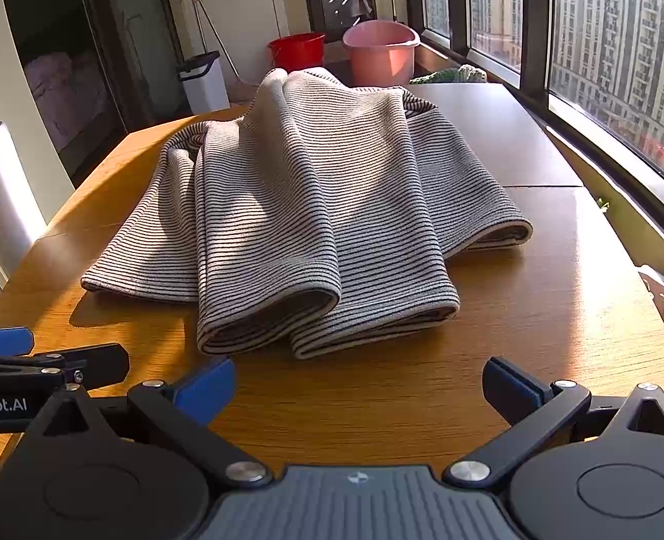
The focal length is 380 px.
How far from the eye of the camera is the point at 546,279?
0.643 ft

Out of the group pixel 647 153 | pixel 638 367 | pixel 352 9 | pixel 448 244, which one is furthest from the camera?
pixel 352 9

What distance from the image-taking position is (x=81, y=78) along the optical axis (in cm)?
167.1

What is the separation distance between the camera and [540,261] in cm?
20.7

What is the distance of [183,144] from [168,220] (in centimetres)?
12.2

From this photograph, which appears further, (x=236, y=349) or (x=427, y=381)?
(x=236, y=349)

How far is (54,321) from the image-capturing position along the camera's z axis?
25.0 cm

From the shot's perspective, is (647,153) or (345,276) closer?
(345,276)

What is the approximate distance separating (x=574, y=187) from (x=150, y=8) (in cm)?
245.4

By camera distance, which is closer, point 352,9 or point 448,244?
point 448,244

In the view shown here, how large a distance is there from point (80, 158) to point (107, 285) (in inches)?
83.07

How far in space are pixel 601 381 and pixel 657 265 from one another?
738mm

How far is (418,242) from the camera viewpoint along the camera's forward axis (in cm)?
21.0

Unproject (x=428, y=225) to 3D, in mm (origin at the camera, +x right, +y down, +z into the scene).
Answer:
(57, -26, 217)

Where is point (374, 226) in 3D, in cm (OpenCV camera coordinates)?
(2.6, -2.7, 23.2)

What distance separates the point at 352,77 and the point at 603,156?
162.6 centimetres

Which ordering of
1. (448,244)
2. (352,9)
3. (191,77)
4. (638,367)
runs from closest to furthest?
(638,367)
(448,244)
(191,77)
(352,9)

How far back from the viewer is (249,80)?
85.21 inches

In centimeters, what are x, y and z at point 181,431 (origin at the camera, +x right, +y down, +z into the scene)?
(-3.1, 3.3, 6.8)

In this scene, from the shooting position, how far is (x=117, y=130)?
2098mm

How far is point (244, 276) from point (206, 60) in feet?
6.350

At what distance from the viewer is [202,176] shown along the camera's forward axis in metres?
0.287

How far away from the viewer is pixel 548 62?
1002 millimetres
